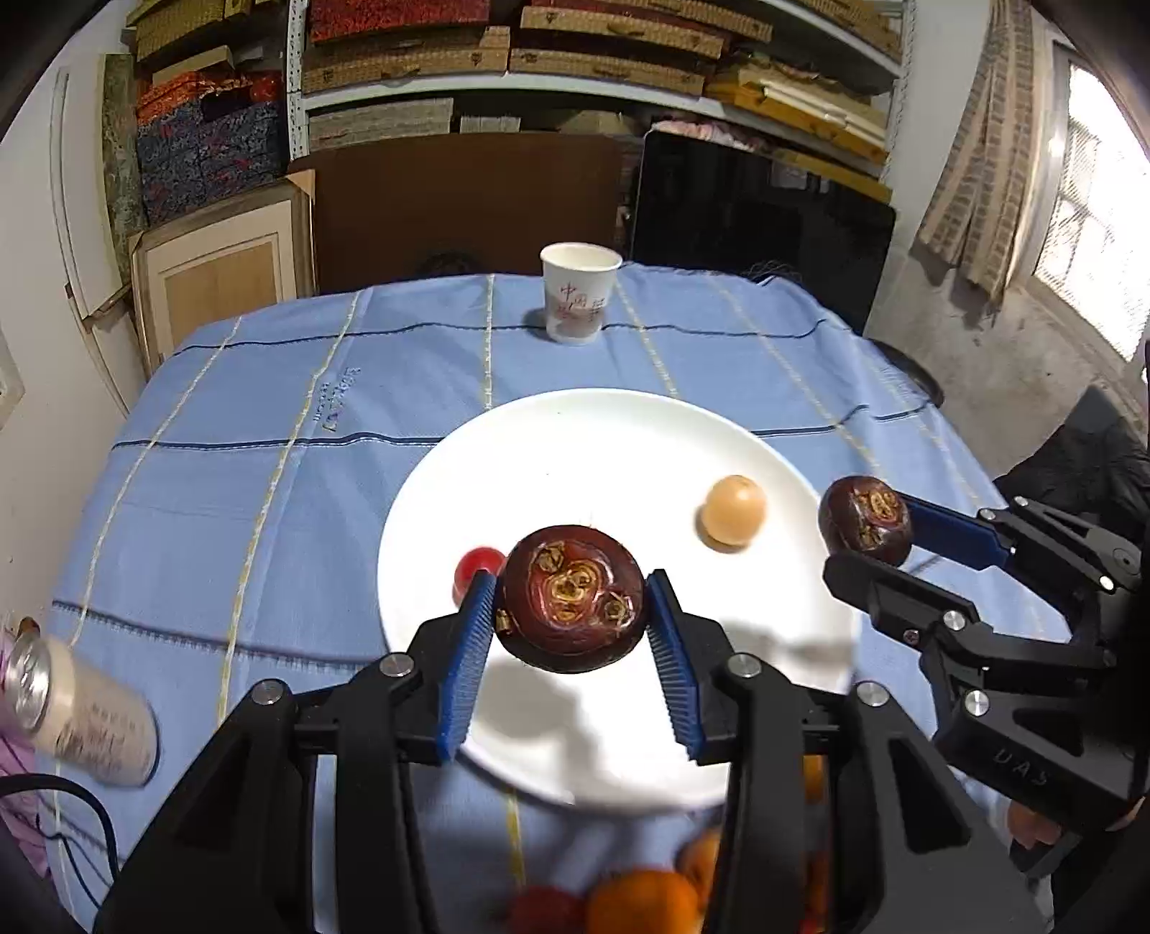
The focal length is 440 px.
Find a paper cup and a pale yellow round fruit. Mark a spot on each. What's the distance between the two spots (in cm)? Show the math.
Paper cup: pixel (579, 302), depth ≈ 37.1 cm
Pale yellow round fruit: pixel (734, 511), depth ≈ 23.7 cm
Offset across the image ≈ 19.1 cm
Depth offset = 37.1 − 23.7 = 13.4 cm
Distance = √(offset across the image² + depth offset²) = √(19.1² + 13.4²) = 23.3 cm
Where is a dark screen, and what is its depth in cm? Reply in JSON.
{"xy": [762, 223], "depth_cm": 105.7}
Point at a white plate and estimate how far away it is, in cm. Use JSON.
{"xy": [576, 460], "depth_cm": 28.7}
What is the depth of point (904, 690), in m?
0.19
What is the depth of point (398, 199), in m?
0.92
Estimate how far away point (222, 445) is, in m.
0.28
